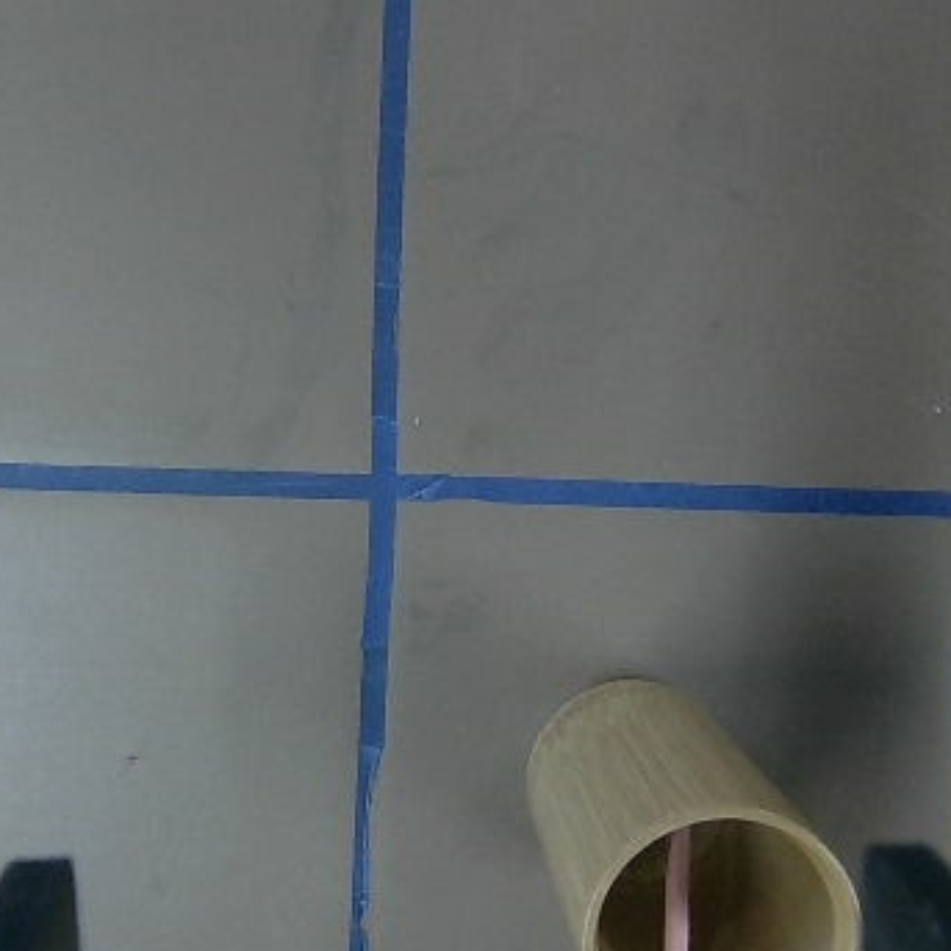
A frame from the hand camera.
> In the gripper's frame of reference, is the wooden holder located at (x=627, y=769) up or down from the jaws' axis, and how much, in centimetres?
Down 8.4 centimetres
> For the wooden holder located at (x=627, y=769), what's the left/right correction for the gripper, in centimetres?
Right 7.2 centimetres
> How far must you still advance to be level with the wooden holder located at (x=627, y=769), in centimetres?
Approx. 24.9 centimetres
